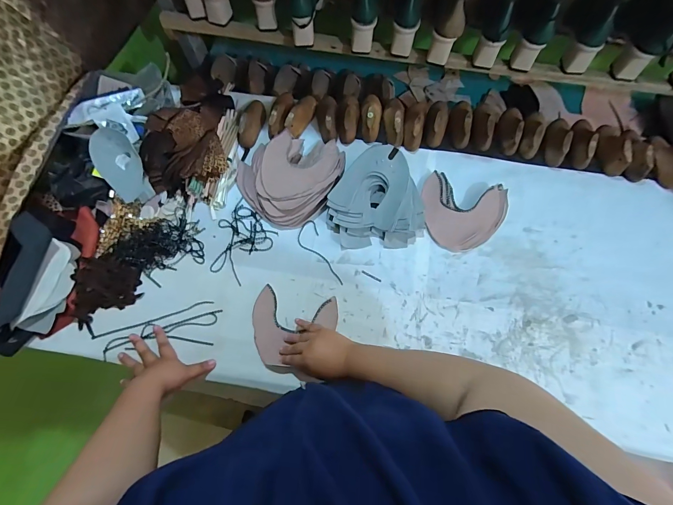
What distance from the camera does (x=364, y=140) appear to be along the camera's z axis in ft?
2.578

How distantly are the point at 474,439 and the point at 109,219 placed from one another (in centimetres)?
78.2

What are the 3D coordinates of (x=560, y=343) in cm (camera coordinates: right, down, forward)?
(43.0, 17.4, 61.8)

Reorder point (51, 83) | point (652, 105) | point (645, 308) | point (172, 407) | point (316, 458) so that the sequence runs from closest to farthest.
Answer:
point (316, 458), point (645, 308), point (51, 83), point (652, 105), point (172, 407)

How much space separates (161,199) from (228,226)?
16.4 centimetres

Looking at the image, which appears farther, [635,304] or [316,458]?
[635,304]

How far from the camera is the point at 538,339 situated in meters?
0.626

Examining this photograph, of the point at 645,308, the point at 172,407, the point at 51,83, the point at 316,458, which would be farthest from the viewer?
the point at 172,407

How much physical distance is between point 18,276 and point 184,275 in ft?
0.991

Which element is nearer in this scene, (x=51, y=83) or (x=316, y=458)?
(x=316, y=458)

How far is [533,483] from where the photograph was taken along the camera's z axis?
209 mm

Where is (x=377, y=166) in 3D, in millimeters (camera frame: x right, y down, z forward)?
(88, -184, 690)

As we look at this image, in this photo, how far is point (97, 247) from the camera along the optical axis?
0.698 metres

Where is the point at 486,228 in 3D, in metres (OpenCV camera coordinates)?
(0.325, -0.052, 0.699)

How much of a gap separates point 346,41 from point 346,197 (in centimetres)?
38.4

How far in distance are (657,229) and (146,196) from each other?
1152 mm

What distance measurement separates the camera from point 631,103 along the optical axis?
0.977m

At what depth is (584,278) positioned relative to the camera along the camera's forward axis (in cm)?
65.8

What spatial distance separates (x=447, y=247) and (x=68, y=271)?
31.35 inches

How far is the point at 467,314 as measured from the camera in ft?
2.113

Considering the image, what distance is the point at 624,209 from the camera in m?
0.732

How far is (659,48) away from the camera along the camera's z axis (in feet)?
2.093

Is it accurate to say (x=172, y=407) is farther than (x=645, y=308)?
Yes
